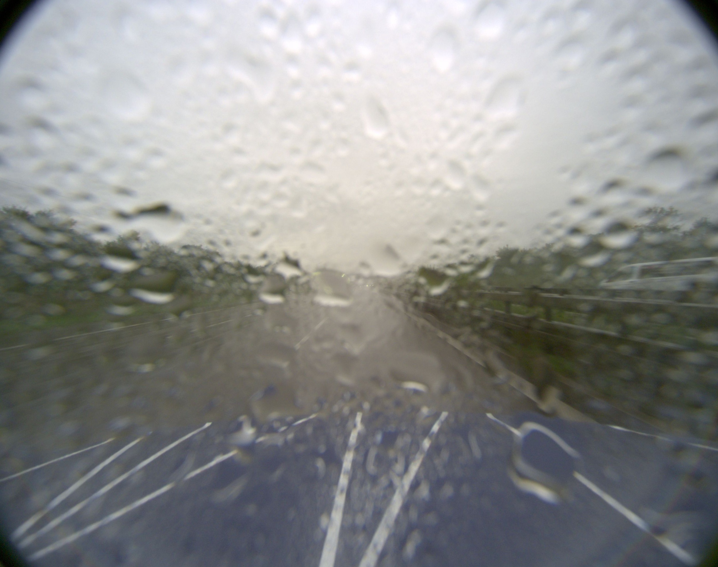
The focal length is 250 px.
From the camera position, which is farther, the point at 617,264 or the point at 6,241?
the point at 617,264

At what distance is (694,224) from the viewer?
2215 cm

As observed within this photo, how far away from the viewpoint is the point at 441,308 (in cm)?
976

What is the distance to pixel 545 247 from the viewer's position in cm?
4057

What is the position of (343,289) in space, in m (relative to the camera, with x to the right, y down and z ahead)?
(-0.22, 0.05, 3.29)

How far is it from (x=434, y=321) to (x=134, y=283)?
2475cm

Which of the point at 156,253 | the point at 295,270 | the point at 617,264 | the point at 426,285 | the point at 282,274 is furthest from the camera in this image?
the point at 295,270

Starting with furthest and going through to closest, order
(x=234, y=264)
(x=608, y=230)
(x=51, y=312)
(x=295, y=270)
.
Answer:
(x=295, y=270) → (x=234, y=264) → (x=608, y=230) → (x=51, y=312)

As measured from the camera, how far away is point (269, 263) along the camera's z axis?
5353cm

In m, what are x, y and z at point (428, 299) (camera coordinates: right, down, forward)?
(3.26, 0.65, 12.11)

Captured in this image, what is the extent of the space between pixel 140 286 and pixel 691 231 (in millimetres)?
48573

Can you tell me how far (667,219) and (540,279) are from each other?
1411 centimetres

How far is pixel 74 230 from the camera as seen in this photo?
18826mm

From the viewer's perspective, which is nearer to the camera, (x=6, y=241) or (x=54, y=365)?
(x=54, y=365)

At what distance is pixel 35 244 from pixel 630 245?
51.7 metres

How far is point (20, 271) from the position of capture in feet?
49.2

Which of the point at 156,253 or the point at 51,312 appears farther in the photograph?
the point at 156,253

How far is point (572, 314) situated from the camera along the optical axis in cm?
394

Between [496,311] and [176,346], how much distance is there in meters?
10.3

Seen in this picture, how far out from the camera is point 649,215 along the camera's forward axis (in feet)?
82.7

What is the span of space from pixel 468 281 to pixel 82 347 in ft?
49.4

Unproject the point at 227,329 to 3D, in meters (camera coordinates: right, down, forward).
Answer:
(-5.25, 1.70, 9.94)

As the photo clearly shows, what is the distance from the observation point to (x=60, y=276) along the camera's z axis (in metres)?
16.7
